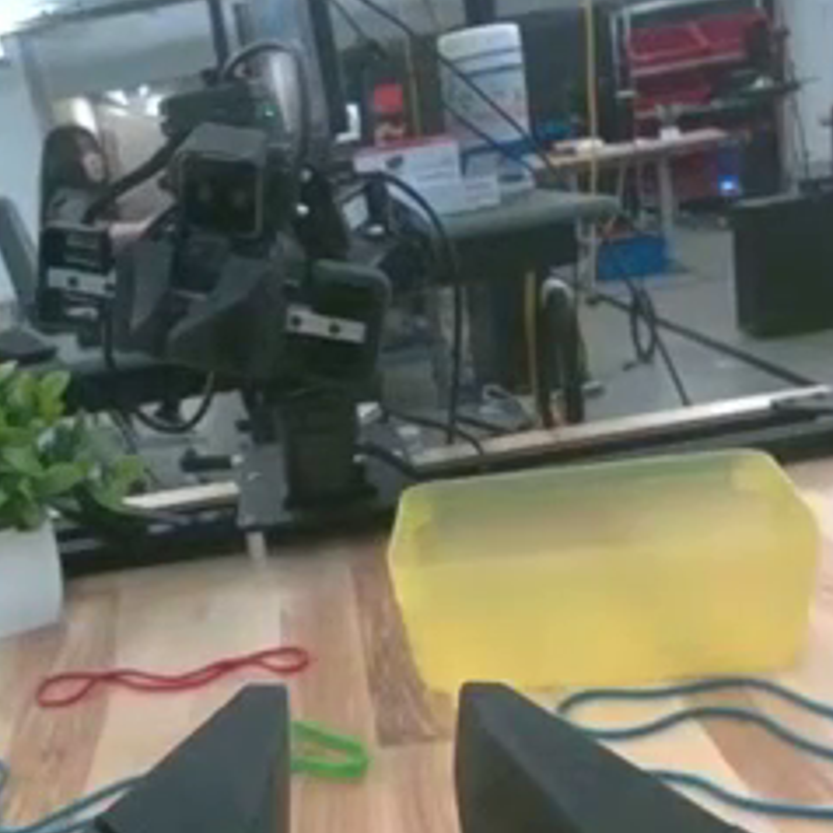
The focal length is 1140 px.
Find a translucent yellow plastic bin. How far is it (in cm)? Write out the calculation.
Position in the image: (593, 575)
Endpoints: (396, 597), (817, 553)
Apparent size = sqrt((817 - 396)**2 + (597 - 553)**2) = 423 px
True size ~ 17.8 cm
Distance = focal length * true size / apparent size = 1140 * 17.8 / 423 = 48.0 cm
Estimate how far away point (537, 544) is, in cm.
60.8
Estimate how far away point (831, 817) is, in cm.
39.4
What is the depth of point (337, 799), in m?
0.460
